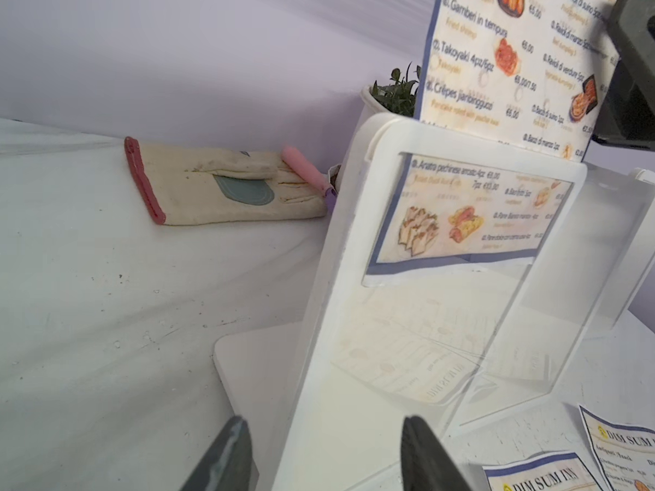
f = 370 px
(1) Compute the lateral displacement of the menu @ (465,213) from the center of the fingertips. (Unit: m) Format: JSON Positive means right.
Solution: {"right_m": 0.059}
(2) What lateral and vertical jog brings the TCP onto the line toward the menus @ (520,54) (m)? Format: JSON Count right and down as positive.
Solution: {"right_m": 0.079, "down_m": -0.079}
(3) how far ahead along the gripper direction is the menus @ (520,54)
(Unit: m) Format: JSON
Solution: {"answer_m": 0.106}
